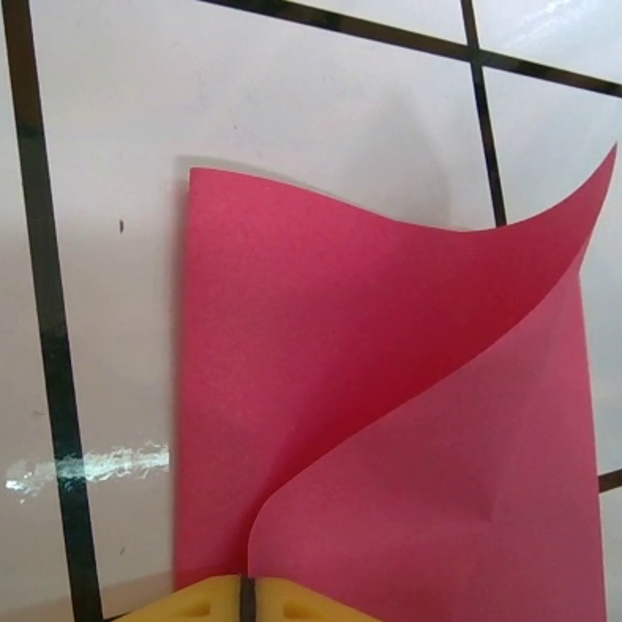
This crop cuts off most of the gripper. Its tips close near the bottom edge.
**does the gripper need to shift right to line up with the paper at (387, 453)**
yep

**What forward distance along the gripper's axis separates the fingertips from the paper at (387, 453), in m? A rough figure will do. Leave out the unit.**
0.02

